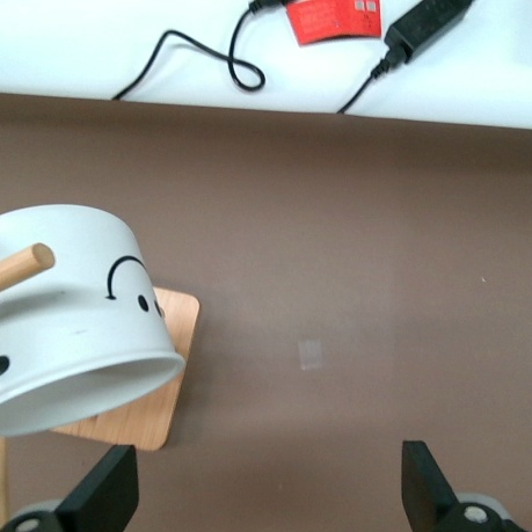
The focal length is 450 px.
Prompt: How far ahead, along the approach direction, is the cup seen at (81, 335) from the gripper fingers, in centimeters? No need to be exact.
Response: about 3 cm

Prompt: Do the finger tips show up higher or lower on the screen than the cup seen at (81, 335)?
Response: lower

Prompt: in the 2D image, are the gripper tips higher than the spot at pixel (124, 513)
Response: yes

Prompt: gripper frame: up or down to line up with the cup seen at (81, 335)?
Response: up

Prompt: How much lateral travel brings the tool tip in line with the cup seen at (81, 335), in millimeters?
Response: 81 mm left

